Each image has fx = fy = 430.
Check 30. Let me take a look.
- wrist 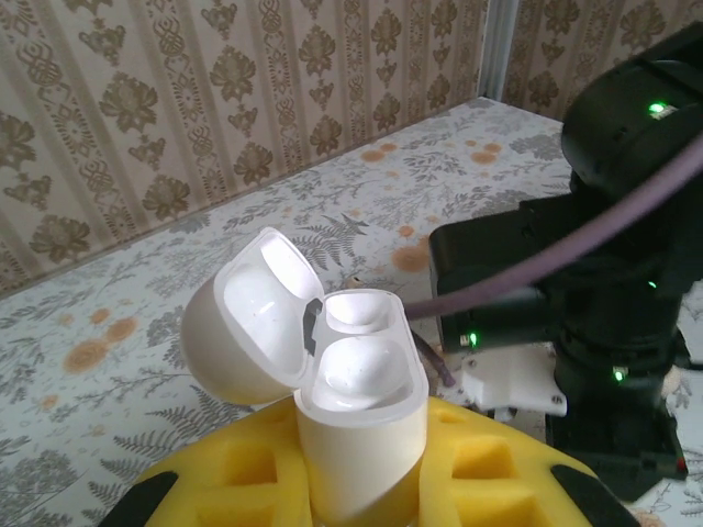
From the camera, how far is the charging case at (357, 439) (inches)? About 2.3 inches.
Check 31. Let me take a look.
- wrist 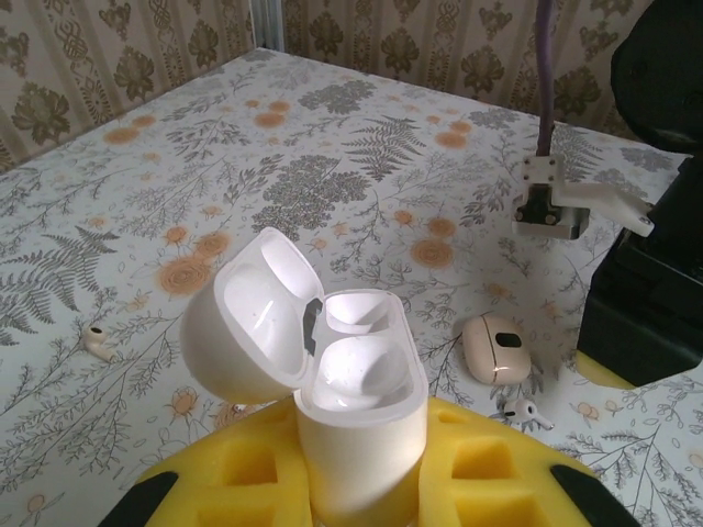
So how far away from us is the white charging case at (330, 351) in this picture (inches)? About 3.0 inches.
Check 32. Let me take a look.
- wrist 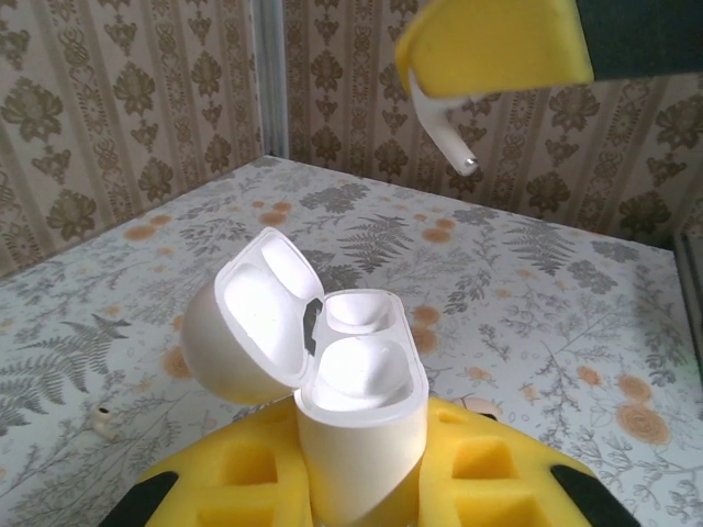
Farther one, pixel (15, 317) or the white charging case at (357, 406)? Pixel (15, 317).
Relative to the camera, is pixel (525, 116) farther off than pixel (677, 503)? Yes.
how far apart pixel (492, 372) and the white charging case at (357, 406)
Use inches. About 14.4 inches.
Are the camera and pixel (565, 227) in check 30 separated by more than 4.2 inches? Yes.
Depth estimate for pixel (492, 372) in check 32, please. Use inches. About 15.7 inches.
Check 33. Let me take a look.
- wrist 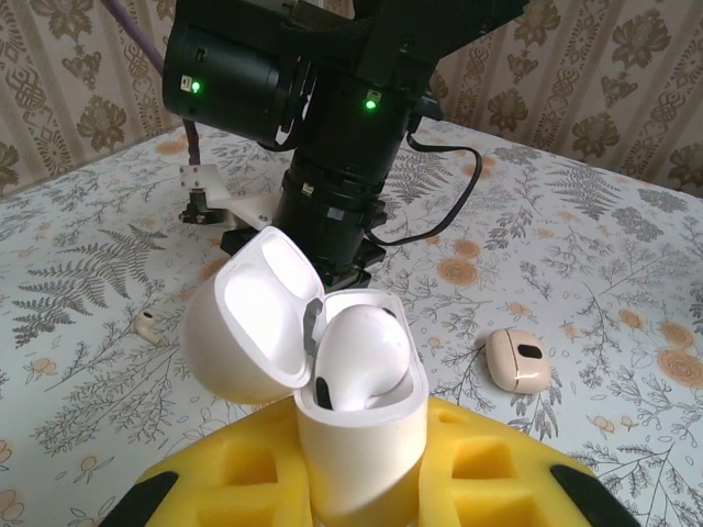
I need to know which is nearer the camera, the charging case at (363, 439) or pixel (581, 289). The charging case at (363, 439).
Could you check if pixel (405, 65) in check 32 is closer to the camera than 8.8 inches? Yes.
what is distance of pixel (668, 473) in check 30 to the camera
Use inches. About 9.0 inches.
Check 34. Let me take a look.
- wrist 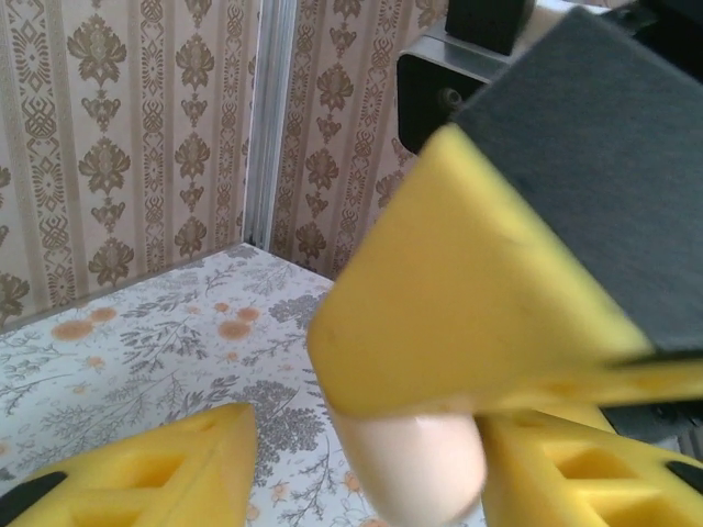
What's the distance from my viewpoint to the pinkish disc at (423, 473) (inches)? About 2.5 inches.
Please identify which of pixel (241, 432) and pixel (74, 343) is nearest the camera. Pixel (241, 432).
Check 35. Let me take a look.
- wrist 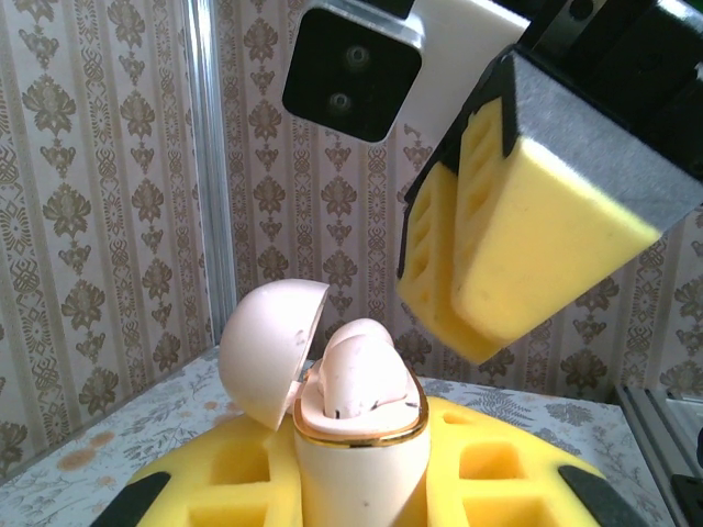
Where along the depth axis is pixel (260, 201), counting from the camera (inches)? About 32.3 inches.
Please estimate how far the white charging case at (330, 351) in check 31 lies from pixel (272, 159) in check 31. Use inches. About 17.8 inches.
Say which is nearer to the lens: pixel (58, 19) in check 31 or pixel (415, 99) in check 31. Pixel (58, 19) in check 31.
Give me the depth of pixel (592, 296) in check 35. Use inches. About 26.0 inches.
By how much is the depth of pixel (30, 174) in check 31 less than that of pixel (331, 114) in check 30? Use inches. 10.5 inches.
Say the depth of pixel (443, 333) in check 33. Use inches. About 14.3 inches.
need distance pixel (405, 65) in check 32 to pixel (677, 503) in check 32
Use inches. About 14.3 inches.
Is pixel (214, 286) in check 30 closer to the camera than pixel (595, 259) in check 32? Yes.
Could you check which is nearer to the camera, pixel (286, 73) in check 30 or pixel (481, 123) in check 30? Pixel (286, 73) in check 30.
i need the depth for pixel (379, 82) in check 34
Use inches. About 25.5 inches.
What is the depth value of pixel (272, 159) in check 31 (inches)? About 19.6 inches.
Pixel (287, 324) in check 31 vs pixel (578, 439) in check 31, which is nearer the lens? Pixel (287, 324) in check 31.
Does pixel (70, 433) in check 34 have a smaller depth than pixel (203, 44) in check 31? Yes.
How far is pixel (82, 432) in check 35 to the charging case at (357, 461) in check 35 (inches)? About 26.5 inches.
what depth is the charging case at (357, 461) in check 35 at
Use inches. About 2.3 inches.
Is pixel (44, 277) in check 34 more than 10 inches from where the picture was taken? Yes.
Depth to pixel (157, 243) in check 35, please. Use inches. About 28.9 inches.
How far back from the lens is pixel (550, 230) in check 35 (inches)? About 3.3 inches.
